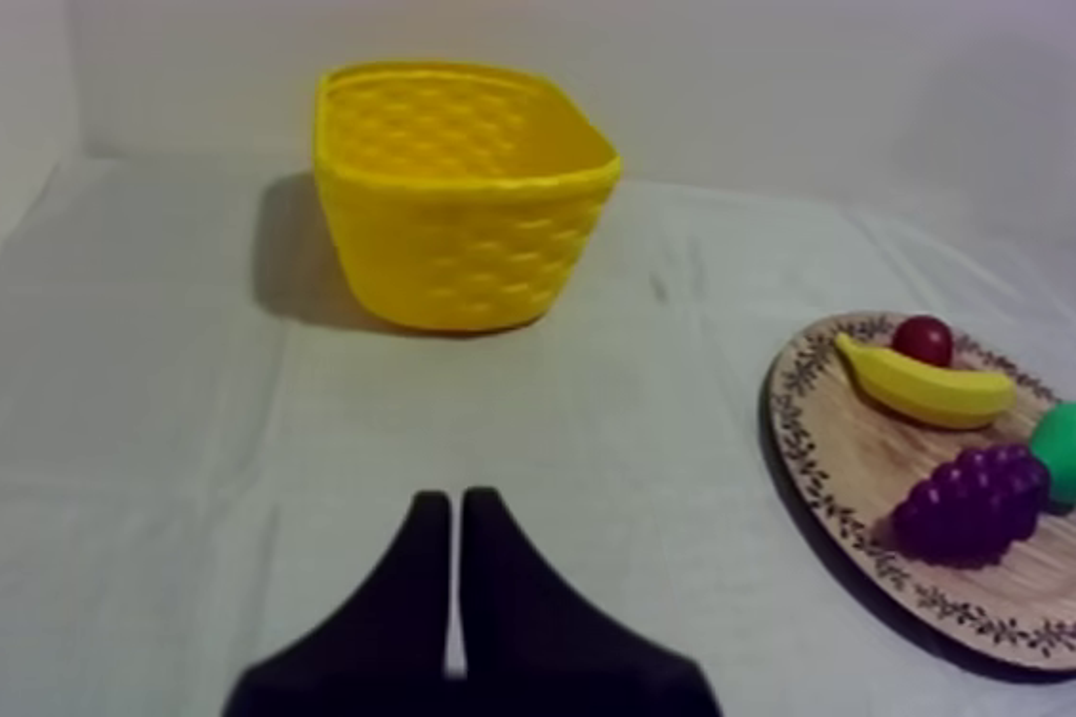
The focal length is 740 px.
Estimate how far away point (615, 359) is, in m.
0.47
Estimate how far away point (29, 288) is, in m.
0.49
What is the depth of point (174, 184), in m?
0.63
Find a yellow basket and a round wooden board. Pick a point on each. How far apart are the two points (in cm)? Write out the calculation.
Yellow basket: pixel (493, 185), depth ~ 39.2 cm
Round wooden board: pixel (857, 454), depth ~ 40.2 cm
Difference across the image ~ 27.7 cm
Depth difference = 40.2 - 39.2 = 1.0 cm
Total distance = sqrt(difference across the image**2 + depth difference**2) = sqrt(27.7**2 + 1.0**2) = 27.7 cm
